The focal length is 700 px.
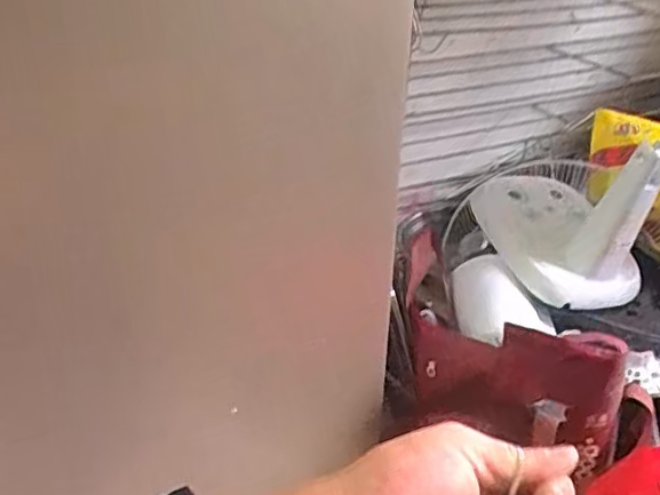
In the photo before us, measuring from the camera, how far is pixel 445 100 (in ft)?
4.596

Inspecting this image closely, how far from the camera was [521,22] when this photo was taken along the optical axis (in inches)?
55.98

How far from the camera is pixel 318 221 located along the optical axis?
25.58 inches

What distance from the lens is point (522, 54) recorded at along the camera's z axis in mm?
1471

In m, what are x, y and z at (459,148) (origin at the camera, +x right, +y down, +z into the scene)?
(0.271, -0.208, 1.467)

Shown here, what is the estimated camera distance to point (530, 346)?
28.04 inches

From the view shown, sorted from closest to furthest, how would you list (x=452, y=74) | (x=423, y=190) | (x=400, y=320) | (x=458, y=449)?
(x=458, y=449) → (x=400, y=320) → (x=452, y=74) → (x=423, y=190)

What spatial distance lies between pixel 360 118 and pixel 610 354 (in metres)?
0.339

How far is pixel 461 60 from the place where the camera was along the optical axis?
1375 millimetres

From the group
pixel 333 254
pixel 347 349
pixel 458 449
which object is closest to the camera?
pixel 458 449

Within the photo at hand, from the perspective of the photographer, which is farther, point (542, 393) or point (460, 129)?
point (460, 129)

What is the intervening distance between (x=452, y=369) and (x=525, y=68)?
0.926m

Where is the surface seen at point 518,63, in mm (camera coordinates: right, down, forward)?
(398, -387, 1473)

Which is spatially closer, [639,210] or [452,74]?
[639,210]

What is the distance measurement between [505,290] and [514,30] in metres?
0.746

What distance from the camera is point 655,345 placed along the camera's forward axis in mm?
859

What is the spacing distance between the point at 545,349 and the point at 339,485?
1.394 ft

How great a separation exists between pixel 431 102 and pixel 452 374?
0.732m

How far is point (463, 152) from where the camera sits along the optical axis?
4.810 feet

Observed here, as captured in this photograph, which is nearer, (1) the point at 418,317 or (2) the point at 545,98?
(1) the point at 418,317

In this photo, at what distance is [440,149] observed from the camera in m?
1.418

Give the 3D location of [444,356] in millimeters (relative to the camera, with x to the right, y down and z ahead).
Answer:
(129, 122, 790)

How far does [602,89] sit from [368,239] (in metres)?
1.157
